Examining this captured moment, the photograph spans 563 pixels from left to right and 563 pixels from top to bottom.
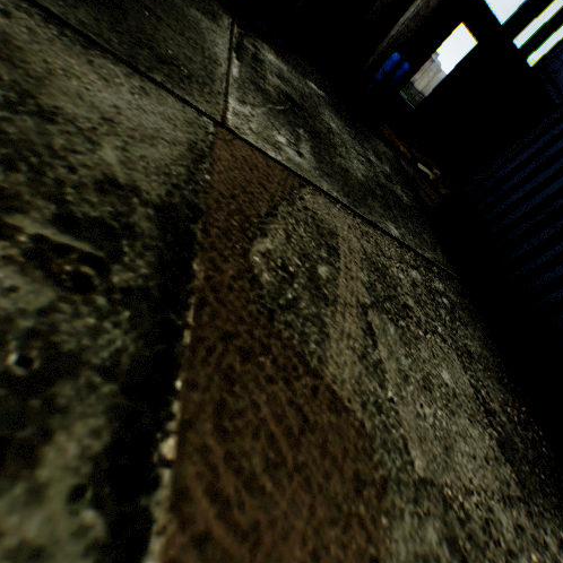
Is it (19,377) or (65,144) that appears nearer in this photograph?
(19,377)

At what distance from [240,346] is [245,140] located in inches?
91.6

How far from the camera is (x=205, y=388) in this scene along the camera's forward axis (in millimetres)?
1654

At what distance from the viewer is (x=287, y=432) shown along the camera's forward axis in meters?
1.78

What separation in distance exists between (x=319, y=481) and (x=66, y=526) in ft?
3.39

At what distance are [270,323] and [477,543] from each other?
5.92ft

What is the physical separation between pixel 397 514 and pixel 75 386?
167 centimetres

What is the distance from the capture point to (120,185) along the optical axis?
2.09 meters

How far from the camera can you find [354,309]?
9.36 ft

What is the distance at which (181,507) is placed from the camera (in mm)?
1322

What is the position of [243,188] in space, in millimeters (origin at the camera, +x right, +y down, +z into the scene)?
(-295, -749, 2911)

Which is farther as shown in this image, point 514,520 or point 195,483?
point 514,520

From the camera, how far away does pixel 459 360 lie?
3.52 meters

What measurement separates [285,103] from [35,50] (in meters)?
3.28

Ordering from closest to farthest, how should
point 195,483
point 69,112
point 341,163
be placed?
point 195,483 < point 69,112 < point 341,163

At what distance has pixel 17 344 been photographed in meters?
1.33

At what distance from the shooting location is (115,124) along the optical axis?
239 centimetres

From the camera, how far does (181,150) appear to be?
268 centimetres

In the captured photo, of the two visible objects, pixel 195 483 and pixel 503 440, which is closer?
pixel 195 483

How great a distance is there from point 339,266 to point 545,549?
2.55 meters

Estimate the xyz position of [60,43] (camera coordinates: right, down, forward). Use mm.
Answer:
(-1498, -1627, 2551)

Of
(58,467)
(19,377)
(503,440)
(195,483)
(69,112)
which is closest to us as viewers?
(58,467)

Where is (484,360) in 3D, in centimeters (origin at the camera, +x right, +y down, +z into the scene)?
(229, 88, 393)
